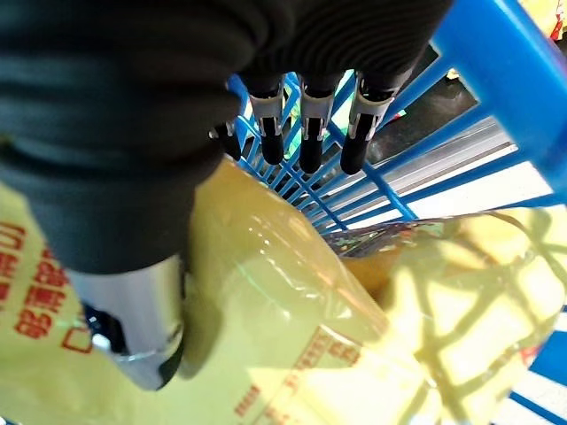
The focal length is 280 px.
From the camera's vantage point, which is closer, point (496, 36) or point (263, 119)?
point (496, 36)

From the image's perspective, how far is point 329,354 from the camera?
2.86 inches

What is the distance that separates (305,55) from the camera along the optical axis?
7.1 cm

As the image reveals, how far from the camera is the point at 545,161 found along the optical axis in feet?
0.345

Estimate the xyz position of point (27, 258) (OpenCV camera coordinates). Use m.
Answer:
(-0.061, 0.008, 0.071)

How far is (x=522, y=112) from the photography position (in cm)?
9.8

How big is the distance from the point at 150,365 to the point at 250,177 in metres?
0.054

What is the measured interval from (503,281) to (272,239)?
79 mm

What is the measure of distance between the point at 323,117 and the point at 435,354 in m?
0.111

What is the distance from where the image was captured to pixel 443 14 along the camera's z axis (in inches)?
2.45

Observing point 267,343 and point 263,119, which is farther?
point 263,119

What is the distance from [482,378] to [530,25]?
108mm

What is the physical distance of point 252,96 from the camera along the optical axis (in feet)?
0.432

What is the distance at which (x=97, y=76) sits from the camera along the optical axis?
0.038 m

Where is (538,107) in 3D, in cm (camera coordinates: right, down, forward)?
(9.1, -4.0, 9.4)

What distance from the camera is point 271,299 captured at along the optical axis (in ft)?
0.237

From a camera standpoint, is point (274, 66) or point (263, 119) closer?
point (274, 66)

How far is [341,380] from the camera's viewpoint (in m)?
0.075

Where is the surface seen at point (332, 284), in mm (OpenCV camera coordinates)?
(17, 16, 75)
